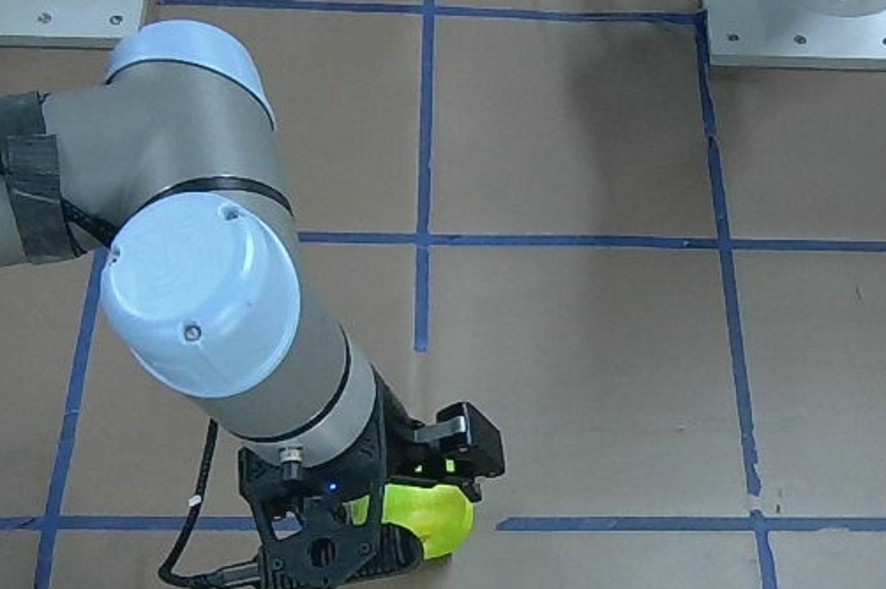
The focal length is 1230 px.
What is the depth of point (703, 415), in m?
0.906
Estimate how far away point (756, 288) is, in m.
0.960
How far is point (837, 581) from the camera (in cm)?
84.5
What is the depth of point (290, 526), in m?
0.844
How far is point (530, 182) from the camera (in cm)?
100.0
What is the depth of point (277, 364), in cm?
53.0
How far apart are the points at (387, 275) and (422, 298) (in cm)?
3.3
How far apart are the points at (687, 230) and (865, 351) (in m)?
0.169
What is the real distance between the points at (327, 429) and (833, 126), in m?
0.624
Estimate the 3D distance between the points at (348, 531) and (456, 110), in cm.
51.4
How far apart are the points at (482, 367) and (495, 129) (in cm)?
22.9
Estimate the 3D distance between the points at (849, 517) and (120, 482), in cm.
51.4
